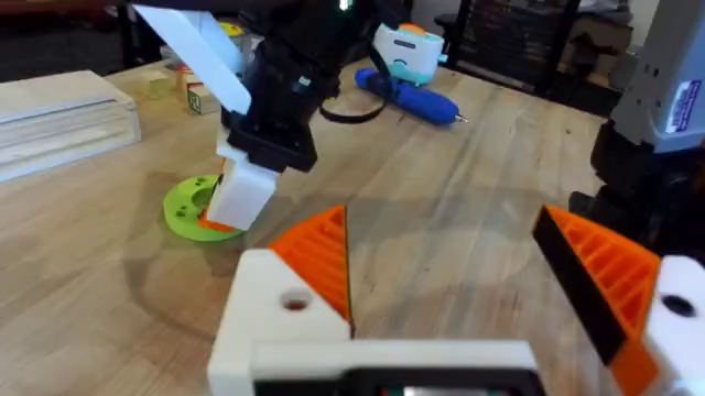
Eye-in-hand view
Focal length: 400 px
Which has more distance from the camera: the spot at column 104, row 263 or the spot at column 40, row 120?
the spot at column 40, row 120

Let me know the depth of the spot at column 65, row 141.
17.5 inches

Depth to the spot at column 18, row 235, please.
13.8 inches

